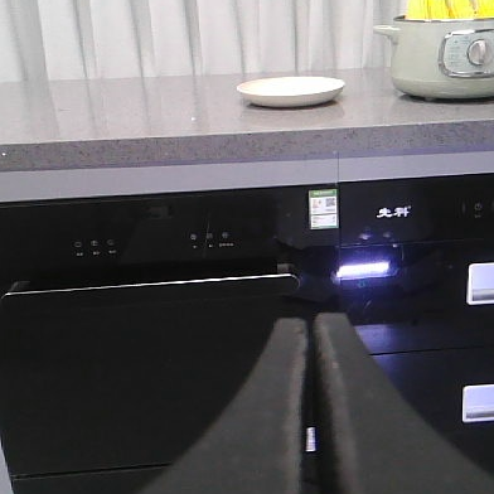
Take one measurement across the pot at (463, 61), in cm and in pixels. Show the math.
Physical size ≈ 12.4 cm
Edge pixels: (461, 19), (465, 97)
Apparent size = √((465 − 461)² + (97 − 19)²) = 78 px
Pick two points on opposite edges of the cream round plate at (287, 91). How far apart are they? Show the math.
Physical size ≈ 17.4 cm
Edge pixels: (240, 91), (339, 91)
Apparent size = 339 − 240 = 99 px
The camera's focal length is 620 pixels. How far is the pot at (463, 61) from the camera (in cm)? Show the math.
Distance from the camera = focal length × physical size / apparent size = 620 × 12.4 / 78 = 98.6 cm
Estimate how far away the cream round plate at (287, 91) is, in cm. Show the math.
Distance from the camera = focal length × physical size / apparent size = 620 × 17.4 / 99 = 109.0 cm
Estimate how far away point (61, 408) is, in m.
1.057
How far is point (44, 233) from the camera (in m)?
0.960
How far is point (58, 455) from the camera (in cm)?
109.0
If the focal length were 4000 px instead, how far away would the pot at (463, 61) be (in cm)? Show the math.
Distance from the camera = focal length × physical size / apparent size = 4000 × 12.4 / 78 = 635.9 cm
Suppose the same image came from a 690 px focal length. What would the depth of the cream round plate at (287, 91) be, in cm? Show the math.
Distance from the camera = focal length × physical size / apparent size = 690 × 17.4 / 99 = 121.3 cm
